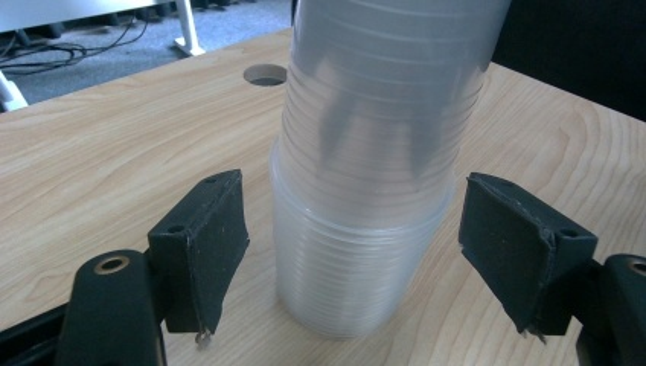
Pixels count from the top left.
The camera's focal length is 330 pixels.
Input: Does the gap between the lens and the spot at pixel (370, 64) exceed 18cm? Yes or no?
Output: no
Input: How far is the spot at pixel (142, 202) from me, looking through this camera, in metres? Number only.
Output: 0.223
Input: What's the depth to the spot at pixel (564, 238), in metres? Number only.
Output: 0.067
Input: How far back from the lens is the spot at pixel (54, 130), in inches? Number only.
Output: 10.6
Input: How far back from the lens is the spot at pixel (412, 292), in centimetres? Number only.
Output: 19.2
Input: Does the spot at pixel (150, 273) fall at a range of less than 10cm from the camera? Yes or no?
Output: yes
